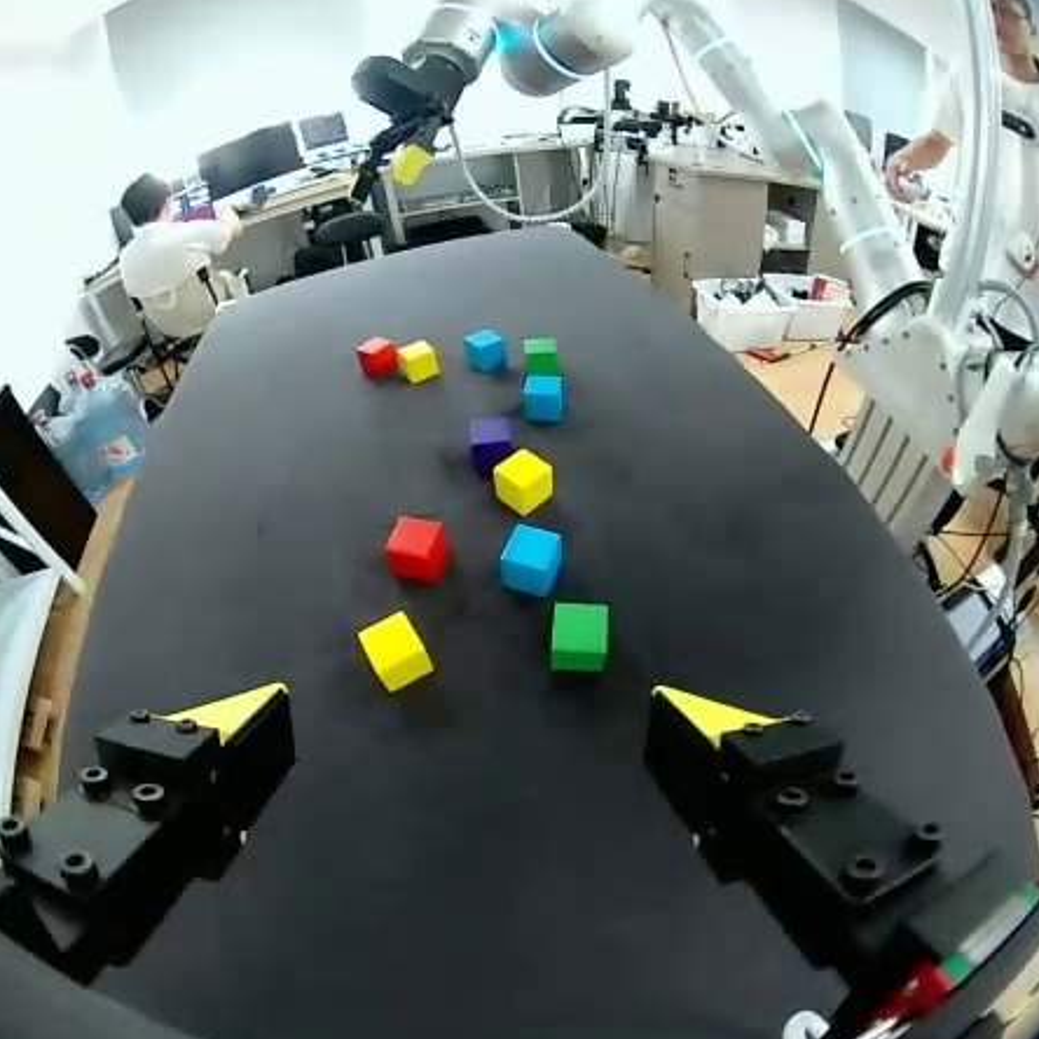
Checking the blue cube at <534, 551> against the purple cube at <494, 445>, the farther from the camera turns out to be the purple cube.
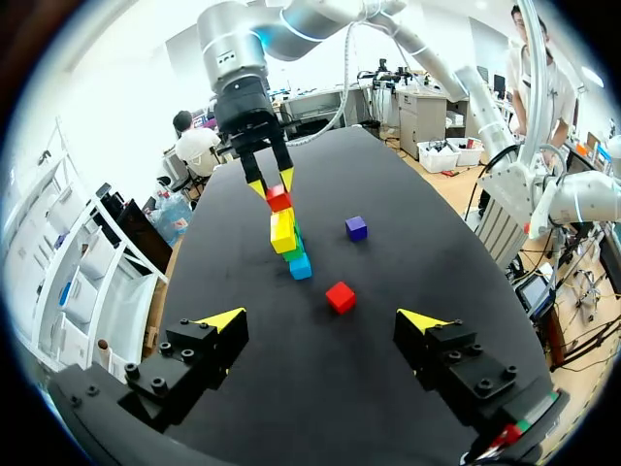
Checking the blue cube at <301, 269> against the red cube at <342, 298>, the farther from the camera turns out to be the blue cube.
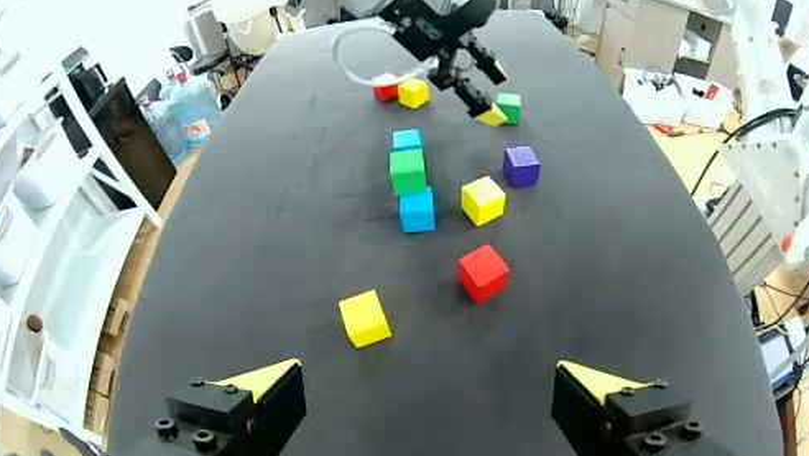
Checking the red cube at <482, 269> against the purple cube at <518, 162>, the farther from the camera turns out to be the purple cube.
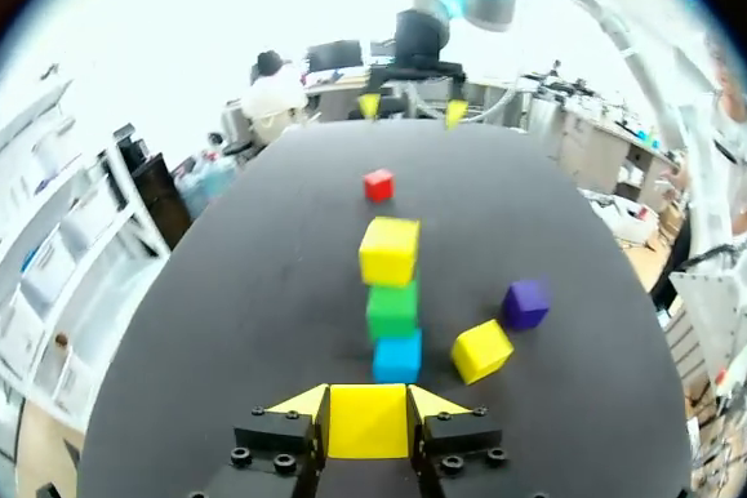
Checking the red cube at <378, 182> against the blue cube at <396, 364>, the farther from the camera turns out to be the red cube.
